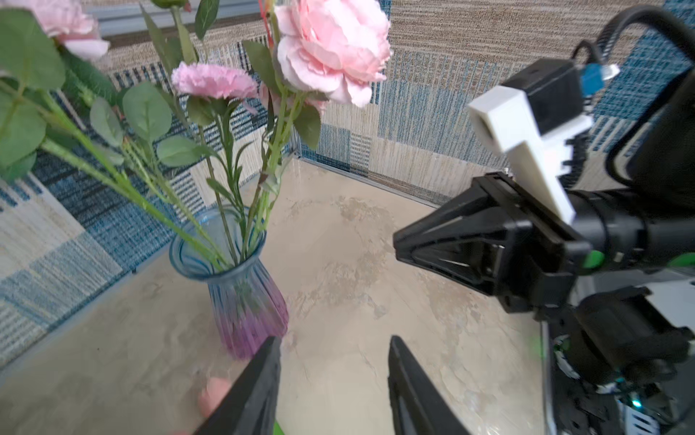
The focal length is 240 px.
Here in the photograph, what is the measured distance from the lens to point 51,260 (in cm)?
40.1

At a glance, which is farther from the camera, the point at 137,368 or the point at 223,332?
the point at 137,368

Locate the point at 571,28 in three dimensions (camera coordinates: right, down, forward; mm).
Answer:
(385, -278, 395)

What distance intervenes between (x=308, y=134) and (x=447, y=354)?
382mm

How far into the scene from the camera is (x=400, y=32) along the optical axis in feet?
1.716

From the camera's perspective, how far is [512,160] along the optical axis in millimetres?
163

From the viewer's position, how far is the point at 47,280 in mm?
401

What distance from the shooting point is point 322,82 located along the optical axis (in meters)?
0.146

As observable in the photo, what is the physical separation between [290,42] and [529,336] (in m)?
0.528

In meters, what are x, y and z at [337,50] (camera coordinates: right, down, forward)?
(0.001, -0.085, 0.137)

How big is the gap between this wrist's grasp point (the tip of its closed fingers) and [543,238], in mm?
139

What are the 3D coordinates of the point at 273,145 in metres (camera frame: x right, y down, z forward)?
(-0.056, -0.055, 0.220)

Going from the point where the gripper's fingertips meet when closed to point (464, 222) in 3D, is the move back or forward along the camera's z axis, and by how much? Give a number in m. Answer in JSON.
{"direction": "forward", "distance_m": 0.079}

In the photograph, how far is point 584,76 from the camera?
131 millimetres

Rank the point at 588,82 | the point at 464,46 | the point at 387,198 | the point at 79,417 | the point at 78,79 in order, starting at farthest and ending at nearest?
the point at 387,198 → the point at 464,46 → the point at 79,417 → the point at 78,79 → the point at 588,82

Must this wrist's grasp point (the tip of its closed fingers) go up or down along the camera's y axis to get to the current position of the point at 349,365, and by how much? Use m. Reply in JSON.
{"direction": "down", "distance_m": 0.175}

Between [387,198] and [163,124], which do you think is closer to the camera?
[163,124]

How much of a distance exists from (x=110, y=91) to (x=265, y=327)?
30.0 centimetres

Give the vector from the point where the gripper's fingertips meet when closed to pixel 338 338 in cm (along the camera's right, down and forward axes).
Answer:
(0.5, 15.0, 31.2)

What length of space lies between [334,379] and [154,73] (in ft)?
1.962

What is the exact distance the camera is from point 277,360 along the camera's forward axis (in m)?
0.083

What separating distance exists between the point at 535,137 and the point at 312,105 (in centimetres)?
16.6

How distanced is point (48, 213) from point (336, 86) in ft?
1.702

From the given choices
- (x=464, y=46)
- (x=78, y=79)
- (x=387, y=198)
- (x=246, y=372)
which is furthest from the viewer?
(x=387, y=198)

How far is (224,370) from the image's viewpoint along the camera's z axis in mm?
373

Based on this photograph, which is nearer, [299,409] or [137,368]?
[299,409]

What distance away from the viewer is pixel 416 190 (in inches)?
28.30
